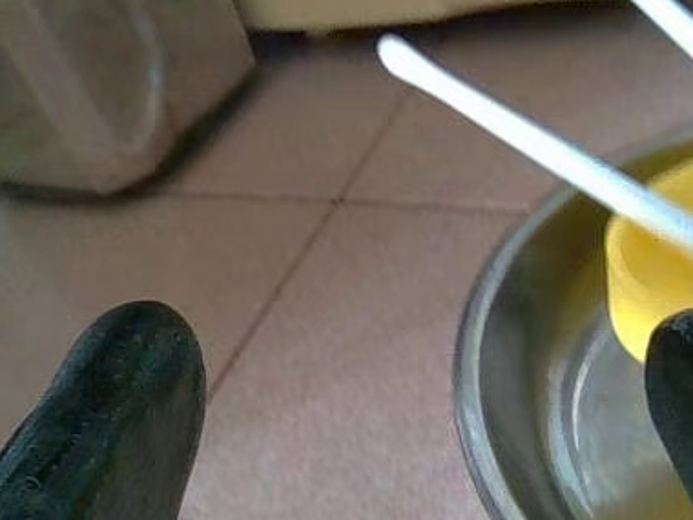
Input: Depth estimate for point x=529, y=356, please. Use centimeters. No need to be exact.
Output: 17
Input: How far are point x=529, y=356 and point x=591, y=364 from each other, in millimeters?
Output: 17
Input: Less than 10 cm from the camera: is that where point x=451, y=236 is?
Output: No
